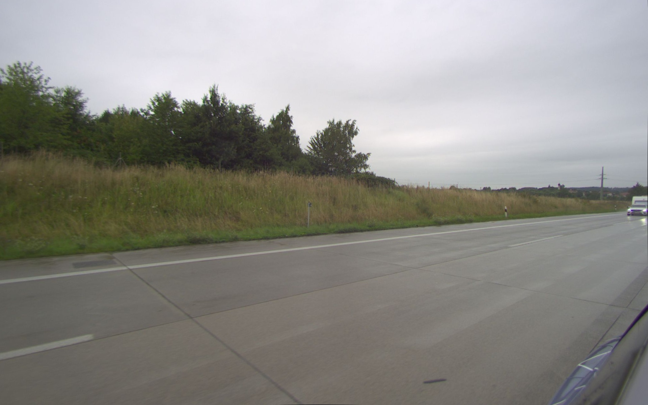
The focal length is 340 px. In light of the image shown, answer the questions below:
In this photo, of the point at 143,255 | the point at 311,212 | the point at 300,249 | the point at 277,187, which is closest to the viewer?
the point at 143,255

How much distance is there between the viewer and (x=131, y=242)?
10.1 metres

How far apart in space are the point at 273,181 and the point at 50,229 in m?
11.9

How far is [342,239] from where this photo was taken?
39.7 ft

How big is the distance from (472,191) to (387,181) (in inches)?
529

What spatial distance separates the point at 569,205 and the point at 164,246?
58.0 metres

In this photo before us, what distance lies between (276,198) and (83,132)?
22.2 meters

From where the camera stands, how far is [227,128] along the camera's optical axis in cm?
3445

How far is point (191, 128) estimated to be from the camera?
33.7 metres

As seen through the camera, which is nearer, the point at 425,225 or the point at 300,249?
the point at 300,249

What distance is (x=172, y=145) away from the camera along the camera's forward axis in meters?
34.1

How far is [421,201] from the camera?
27.5 metres

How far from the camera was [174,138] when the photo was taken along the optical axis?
3599 cm

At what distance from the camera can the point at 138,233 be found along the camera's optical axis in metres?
11.1

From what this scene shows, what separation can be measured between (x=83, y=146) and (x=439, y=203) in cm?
3293

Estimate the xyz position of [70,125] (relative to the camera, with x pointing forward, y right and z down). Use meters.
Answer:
(30.89, -22.96, -6.47)

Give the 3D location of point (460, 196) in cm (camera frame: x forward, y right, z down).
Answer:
(3402, 1425, -18)

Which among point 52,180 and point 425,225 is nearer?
point 52,180

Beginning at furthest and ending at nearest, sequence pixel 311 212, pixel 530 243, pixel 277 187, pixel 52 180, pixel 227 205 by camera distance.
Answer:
pixel 277 187
pixel 311 212
pixel 227 205
pixel 52 180
pixel 530 243

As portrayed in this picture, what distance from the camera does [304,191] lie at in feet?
72.2

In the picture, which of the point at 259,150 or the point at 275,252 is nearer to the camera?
the point at 275,252

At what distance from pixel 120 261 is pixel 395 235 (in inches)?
385

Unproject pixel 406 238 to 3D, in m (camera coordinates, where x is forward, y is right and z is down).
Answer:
(12.86, 3.35, 1.47)
